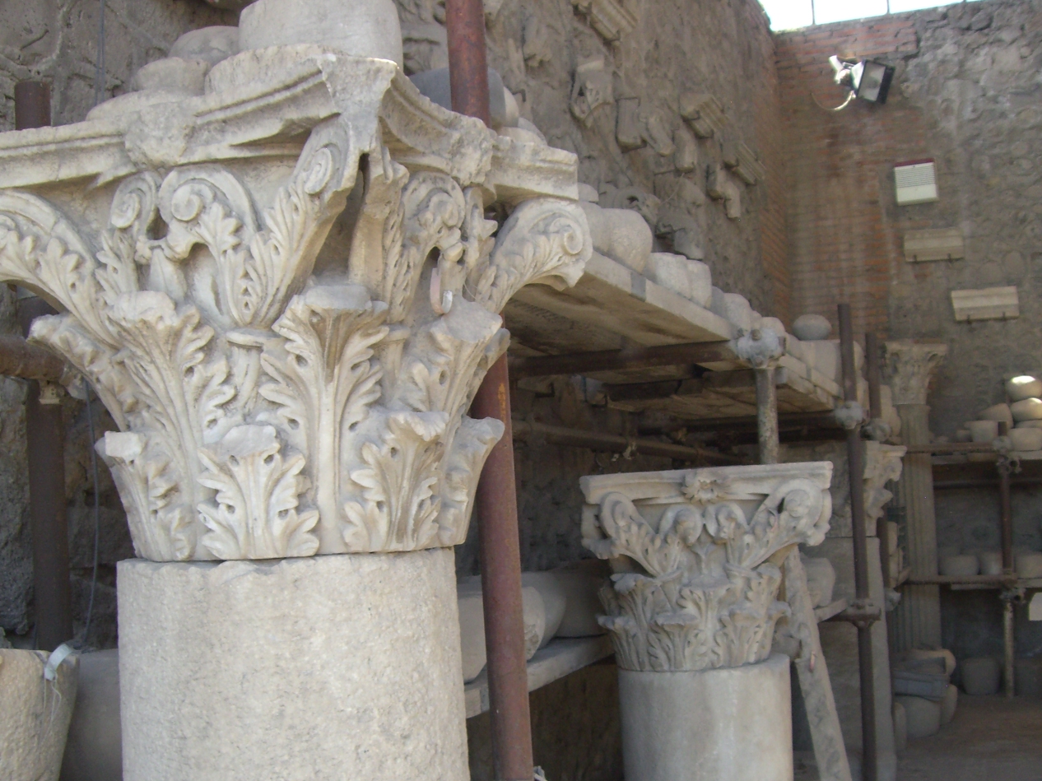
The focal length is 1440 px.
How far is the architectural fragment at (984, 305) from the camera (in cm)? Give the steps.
Edge pixels: (953, 307), (1018, 301)
Real size: about 38.5 cm
Apparent size = sqrt((1018 - 953)^2 + (307 - 301)^2) = 65 px
Depth = focal length * real size / apparent size = 1440 * 38.5 / 65 = 852.9 cm
